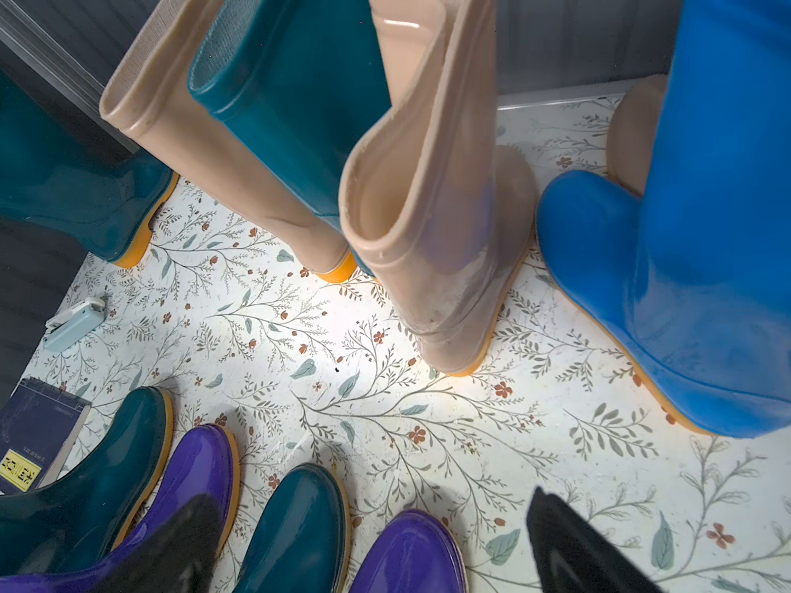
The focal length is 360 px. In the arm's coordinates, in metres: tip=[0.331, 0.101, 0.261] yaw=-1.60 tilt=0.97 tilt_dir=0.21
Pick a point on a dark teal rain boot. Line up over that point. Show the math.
Dark teal rain boot: pixel (52, 511)
Going straight down, the gripper lands at: (476, 508)
Gap right in the picture: about -0.399 m
Gap up in the picture: about -0.005 m
Picture right, in the arm's axes = (cos(yaw), sin(yaw)) = (cos(-1.60), sin(-1.60)) = (-0.029, -1.000)
Picture up, in the arm's axes = (-sin(yaw), cos(yaw)) = (1.000, -0.029)
Move = gap right * picture right + gap up * picture up = -0.399 * (-0.029, -1.000) + (-0.005) * (1.000, -0.029) = (0.007, 0.399) m
Goal = tip + move = (0.331, 0.101) + (0.007, 0.399) = (0.338, 0.500) m
Length of the move = sqrt(0.007^2 + 0.399^2) = 0.399 m
Lined up before moving (within 0.02 m)? 0.399 >= 0.02, so no
